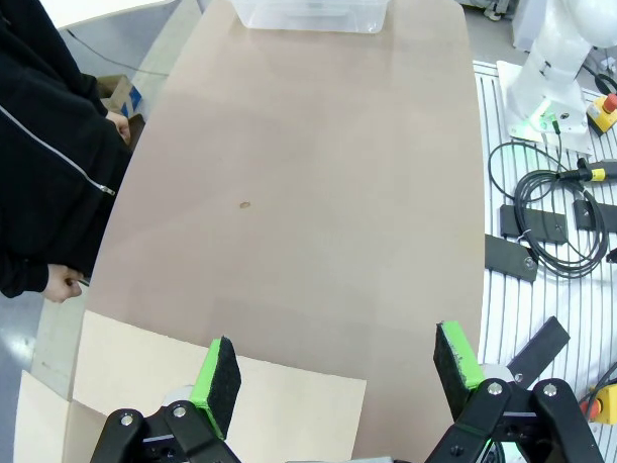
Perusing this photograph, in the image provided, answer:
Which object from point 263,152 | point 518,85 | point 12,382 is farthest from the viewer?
point 12,382

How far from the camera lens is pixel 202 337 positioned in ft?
1.577

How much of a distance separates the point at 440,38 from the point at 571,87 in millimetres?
315

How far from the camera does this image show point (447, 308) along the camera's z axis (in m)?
0.459

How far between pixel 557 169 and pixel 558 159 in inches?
1.67

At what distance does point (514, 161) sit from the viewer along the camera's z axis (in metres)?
0.679

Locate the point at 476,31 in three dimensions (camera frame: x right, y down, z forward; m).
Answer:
(0.993, -1.189, 1.785)

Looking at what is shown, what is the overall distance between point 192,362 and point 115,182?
1.472 feet

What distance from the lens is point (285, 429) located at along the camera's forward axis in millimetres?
328

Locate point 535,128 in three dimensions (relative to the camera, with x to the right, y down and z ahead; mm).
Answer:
(509, -232, 687)

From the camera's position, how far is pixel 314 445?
1.052 ft

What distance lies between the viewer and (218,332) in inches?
18.93

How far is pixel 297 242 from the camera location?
1.687 ft

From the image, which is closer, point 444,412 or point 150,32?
point 444,412

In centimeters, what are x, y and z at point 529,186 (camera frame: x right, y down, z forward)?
(44.8, -9.2, 64.4)

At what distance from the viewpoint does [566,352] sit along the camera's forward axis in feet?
1.759

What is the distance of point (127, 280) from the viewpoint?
20.52 inches

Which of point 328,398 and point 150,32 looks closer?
point 328,398

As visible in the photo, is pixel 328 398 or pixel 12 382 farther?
pixel 12 382

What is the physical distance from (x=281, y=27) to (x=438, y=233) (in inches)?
20.17

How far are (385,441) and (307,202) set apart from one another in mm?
349

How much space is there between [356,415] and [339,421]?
0.69 inches

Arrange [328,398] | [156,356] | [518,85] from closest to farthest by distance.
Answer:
1. [328,398]
2. [156,356]
3. [518,85]
